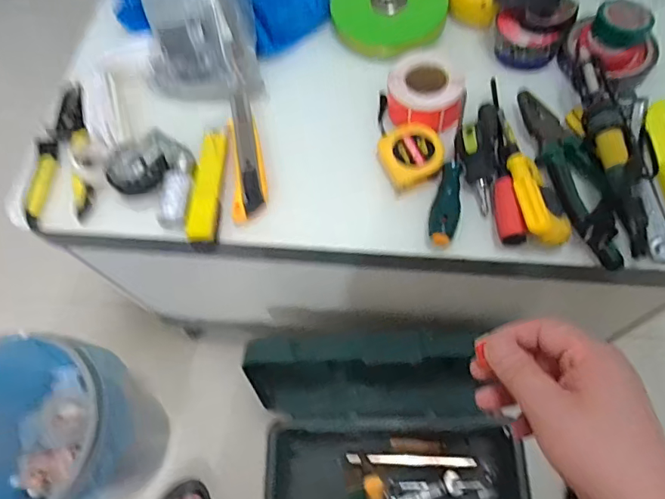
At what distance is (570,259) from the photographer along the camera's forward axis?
416 mm

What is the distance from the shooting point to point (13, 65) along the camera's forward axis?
1270mm

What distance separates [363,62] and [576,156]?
0.252m

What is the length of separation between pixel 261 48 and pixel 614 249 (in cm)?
40.0

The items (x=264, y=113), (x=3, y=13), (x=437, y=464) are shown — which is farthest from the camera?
(x=3, y=13)

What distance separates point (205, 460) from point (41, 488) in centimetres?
23.4

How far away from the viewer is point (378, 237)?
0.459 metres

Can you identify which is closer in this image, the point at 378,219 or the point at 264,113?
the point at 378,219

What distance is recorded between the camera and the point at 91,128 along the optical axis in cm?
49.5

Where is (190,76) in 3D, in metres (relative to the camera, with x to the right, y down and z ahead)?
(-0.143, -0.175, 0.499)

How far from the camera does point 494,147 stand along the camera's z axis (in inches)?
17.69

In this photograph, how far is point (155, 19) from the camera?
478mm

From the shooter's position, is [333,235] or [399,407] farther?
[399,407]

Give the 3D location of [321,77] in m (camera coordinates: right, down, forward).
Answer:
(-0.012, -0.189, 0.535)

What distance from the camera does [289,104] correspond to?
521 millimetres

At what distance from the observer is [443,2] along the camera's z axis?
1.743 feet

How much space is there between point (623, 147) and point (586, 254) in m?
0.093

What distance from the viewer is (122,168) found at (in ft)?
1.494

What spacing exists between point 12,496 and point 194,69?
0.624 meters

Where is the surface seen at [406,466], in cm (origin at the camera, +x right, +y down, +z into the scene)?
(11.8, 34.1, 76.1)

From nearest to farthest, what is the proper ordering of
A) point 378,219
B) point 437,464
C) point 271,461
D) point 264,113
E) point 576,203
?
point 576,203 → point 378,219 → point 264,113 → point 271,461 → point 437,464

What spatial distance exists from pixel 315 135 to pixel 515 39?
22.4 cm

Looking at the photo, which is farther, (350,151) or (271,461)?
(271,461)
